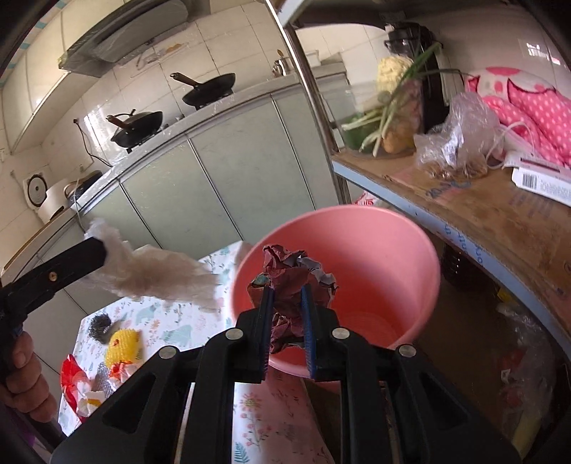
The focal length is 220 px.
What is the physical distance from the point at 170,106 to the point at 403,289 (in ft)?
5.137

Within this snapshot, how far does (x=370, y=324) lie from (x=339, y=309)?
0.064 metres

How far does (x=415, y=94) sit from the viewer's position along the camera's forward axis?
0.948 feet

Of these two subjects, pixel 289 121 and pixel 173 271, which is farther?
pixel 289 121

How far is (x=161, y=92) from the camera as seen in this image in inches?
41.48

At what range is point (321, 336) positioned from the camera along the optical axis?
0.255 ft

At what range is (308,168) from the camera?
100.3 cm

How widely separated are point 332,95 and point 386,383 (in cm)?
45.7

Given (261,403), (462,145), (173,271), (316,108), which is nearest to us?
(173,271)

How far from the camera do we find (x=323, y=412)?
0.894 feet

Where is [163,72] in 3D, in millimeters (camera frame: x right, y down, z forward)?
(-817, -1078, 981)

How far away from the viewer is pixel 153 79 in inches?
38.76

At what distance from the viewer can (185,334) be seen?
26.2 cm

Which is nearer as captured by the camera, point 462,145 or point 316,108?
point 462,145

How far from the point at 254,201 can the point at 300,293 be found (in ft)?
3.027

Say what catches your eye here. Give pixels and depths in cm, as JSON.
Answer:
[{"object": "crumpled dark red wrapper", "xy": [286, 271], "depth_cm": 12.7}, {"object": "pink bucket", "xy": [385, 250], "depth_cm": 28.2}]

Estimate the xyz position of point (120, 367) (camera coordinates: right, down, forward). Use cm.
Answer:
(-22.3, 17.7, 19.0)

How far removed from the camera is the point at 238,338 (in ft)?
0.244
